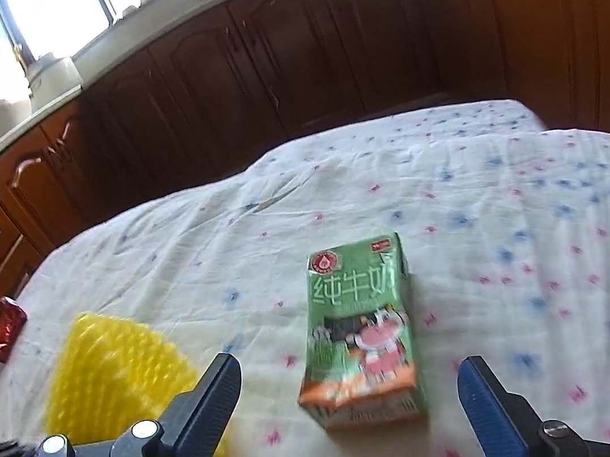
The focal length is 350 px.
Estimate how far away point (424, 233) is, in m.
0.201
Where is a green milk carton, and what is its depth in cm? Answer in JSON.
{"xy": [360, 379], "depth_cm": 12.4}
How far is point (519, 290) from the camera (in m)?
0.156
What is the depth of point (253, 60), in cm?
113.8
